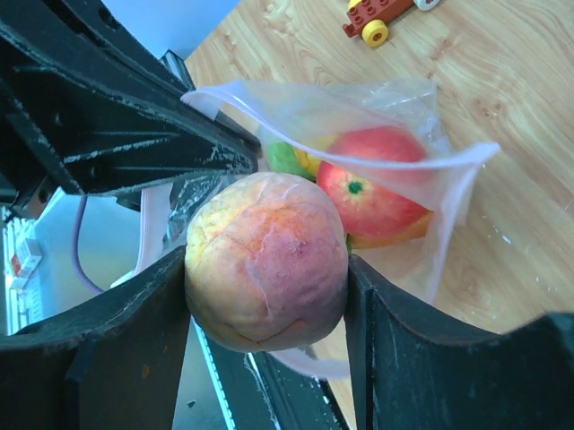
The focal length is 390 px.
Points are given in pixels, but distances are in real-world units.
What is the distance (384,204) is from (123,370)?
0.620ft

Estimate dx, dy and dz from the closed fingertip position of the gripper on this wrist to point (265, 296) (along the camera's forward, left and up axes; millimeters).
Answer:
(-39, -1, -6)

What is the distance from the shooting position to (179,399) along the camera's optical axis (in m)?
0.475

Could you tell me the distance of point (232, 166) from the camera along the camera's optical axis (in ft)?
0.562

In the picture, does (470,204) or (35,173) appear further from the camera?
(470,204)

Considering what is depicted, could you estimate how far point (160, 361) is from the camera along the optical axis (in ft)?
0.344

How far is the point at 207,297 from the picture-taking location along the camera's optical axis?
11.5cm

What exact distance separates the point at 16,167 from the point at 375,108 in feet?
1.142

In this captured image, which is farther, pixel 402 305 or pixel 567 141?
pixel 567 141

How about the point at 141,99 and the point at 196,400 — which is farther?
the point at 196,400

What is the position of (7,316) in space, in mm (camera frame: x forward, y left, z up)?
(761, 561, -204)

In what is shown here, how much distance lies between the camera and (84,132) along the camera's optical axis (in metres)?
0.156

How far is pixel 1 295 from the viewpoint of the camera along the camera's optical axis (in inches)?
99.98

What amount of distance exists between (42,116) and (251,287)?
0.103 metres

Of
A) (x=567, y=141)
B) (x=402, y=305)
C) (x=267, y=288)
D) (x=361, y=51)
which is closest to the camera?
(x=402, y=305)

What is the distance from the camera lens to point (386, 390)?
3.12 inches

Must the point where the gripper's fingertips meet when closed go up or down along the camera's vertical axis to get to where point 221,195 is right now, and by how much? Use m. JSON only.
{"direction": "up", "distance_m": 0.023}

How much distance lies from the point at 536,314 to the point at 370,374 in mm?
278

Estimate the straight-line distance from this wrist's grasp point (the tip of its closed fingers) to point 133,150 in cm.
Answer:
7.5

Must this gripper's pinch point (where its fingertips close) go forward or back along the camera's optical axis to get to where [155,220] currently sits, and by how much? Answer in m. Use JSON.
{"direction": "forward", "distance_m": 0.053}

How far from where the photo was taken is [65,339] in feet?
0.208

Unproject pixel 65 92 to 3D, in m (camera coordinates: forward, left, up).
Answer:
(0.141, 0.082, 0.046)

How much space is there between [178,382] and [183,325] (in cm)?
1.7

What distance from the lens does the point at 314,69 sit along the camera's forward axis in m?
0.487

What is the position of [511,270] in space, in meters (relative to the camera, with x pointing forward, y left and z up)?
(0.319, -0.187, -0.047)

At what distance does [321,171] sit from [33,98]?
0.173m

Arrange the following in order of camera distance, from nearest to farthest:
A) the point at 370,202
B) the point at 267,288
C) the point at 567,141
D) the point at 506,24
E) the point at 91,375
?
the point at 91,375 < the point at 267,288 < the point at 370,202 < the point at 567,141 < the point at 506,24
